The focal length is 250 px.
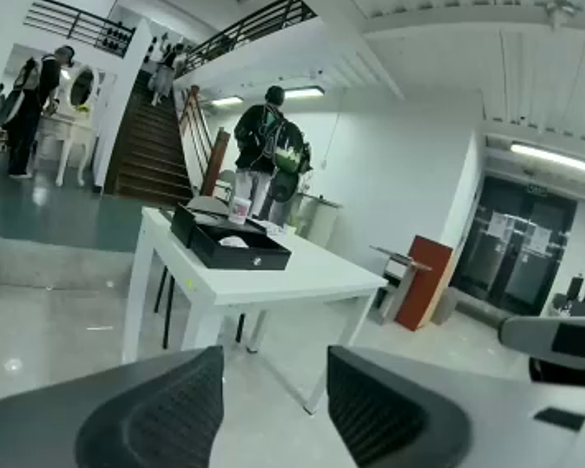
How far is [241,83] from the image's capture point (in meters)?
4.41

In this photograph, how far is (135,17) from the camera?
379.2 centimetres

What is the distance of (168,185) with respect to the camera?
3.55 metres

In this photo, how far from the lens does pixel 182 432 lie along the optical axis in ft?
0.22

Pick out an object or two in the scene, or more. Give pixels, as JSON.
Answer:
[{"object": "box", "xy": [231, 239]}]

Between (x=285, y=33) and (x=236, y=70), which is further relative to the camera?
(x=236, y=70)

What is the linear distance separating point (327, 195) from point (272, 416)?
306.1 centimetres

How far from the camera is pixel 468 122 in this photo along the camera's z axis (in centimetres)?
251.5

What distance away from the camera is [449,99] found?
2.65 metres

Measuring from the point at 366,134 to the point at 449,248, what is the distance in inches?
74.41

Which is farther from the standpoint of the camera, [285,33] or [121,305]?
[285,33]

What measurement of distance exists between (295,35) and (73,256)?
11.039 feet

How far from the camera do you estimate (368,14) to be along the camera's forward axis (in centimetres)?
192.2

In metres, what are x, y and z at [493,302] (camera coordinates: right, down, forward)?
(3.883, 1.335, 4.056)

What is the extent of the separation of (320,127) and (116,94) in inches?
121.97

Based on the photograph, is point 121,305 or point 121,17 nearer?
point 121,305

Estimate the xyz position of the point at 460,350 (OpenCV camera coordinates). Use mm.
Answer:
(1983, 1370, 2511)

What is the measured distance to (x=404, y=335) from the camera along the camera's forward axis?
2537mm
